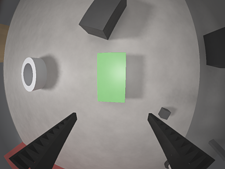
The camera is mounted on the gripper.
distance from camera to the cube near (164, 113): 19.0 centimetres
lens-to-spot at (57, 15) distance: 20.8 centimetres
the block near (111, 77) z distance from camera: 18.4 centimetres
farthest of the spot at (92, 151) and the spot at (89, 4): the spot at (92, 151)
